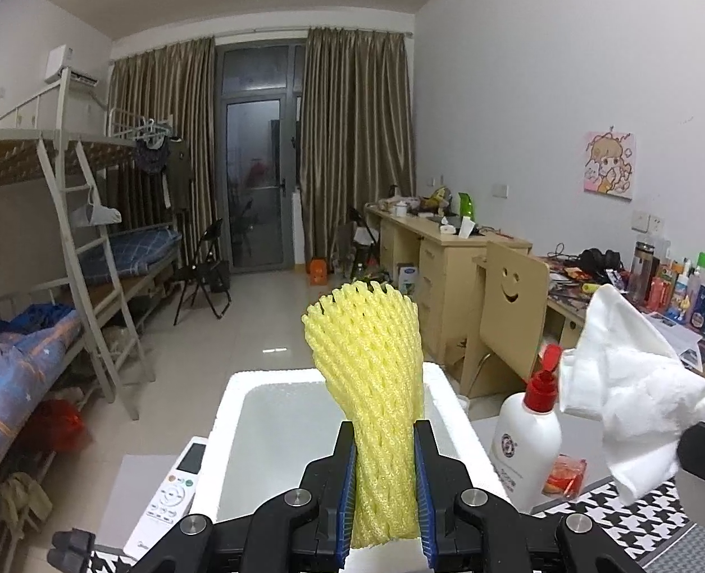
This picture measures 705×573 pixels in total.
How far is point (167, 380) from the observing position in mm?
1843

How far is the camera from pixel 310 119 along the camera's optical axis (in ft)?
10.834

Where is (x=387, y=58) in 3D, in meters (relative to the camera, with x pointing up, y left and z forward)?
(2.543, -0.313, 3.207)

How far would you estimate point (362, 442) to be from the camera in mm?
101

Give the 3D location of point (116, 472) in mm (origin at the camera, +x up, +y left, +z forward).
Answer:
(-761, 1097, 1118)

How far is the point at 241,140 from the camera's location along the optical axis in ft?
11.215

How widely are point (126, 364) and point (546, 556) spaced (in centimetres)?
256.3

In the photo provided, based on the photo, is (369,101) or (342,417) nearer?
(342,417)

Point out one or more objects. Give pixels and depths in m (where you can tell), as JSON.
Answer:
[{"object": "yellow foam fruit net", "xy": [368, 378]}, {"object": "white remote", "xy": [174, 508], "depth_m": 0.275}, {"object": "red packet", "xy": [567, 474], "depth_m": 0.294}, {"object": "tissue", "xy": [635, 395], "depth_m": 0.073}, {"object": "white foam box", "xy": [460, 418], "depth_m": 0.214}]

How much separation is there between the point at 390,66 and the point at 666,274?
11.262 ft

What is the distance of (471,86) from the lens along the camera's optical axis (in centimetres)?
227.0

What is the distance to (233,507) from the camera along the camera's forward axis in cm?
16.3

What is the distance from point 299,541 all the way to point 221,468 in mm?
140

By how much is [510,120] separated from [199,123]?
292.7 cm

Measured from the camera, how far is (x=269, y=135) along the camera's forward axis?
3458mm

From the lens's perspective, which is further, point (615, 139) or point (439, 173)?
point (439, 173)

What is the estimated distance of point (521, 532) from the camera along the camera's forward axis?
5.3 centimetres

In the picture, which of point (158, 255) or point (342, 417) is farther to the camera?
point (158, 255)
